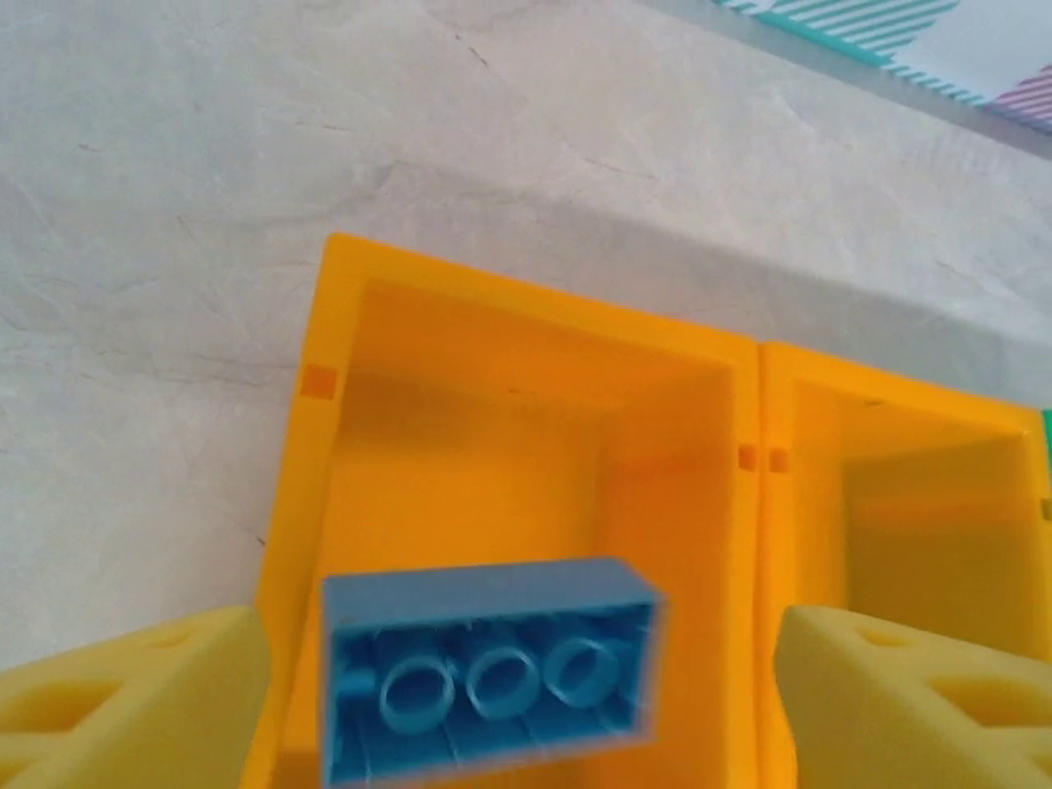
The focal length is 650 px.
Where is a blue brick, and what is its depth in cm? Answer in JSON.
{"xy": [462, 666], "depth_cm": 12.0}
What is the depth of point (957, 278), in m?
0.340
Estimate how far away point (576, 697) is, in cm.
12.4
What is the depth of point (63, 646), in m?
0.175
